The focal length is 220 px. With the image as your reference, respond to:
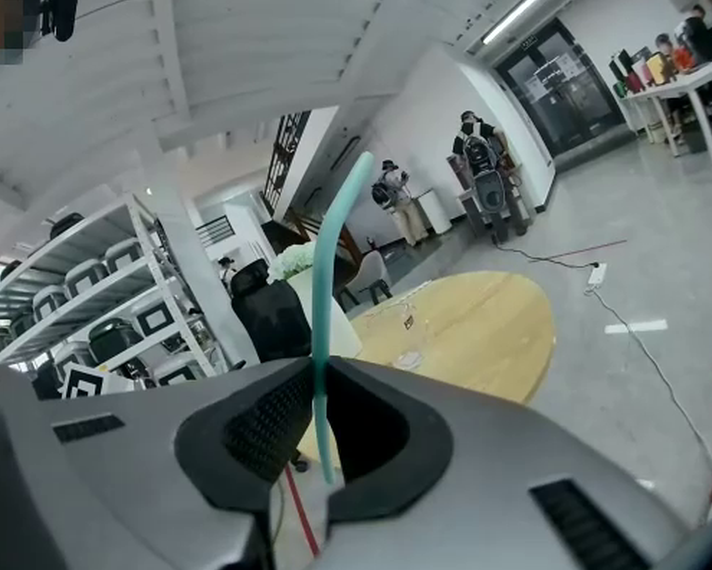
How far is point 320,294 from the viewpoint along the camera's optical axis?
0.100 meters

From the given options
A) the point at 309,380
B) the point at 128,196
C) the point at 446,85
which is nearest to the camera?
the point at 309,380

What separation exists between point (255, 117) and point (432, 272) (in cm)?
273.9

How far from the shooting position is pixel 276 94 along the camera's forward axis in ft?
5.809

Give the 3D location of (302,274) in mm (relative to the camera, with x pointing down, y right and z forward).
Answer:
(-23, -120, 482)

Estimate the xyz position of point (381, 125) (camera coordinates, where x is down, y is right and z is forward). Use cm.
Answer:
(-296.0, 58.3, 348.1)

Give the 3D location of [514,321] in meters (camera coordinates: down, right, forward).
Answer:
(0.067, 0.264, 0.336)

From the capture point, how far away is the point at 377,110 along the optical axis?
3318mm

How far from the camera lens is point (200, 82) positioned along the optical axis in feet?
3.788

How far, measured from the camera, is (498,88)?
2.543m

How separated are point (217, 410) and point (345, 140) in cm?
500.6

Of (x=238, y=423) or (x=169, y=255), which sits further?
(x=169, y=255)

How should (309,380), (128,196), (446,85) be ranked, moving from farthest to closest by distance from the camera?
(446,85) > (128,196) > (309,380)

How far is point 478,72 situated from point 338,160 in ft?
10.588

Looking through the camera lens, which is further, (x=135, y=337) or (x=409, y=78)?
(x=409, y=78)

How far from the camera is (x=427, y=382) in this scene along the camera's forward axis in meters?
0.088

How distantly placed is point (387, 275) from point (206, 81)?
7.932 ft

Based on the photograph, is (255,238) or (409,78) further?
(255,238)

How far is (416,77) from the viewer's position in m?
2.486

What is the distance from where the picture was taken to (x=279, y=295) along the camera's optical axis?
1.342 meters

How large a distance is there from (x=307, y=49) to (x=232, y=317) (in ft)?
8.992

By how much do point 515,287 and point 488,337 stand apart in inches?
6.27

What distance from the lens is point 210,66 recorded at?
1.061 metres
